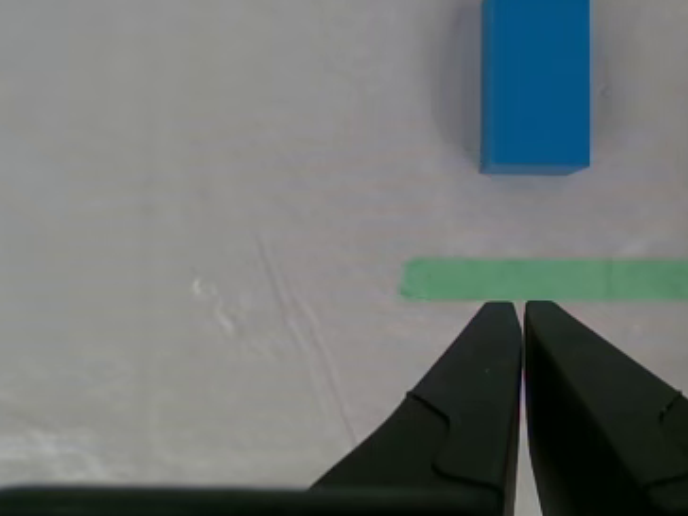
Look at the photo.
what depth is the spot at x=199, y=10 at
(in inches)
13.0
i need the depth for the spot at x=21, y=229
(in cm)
33.4
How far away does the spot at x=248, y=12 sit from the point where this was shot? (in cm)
32.8
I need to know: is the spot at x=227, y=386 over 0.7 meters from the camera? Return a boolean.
False
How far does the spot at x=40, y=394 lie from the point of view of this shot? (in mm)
333
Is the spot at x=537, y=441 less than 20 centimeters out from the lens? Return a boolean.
True
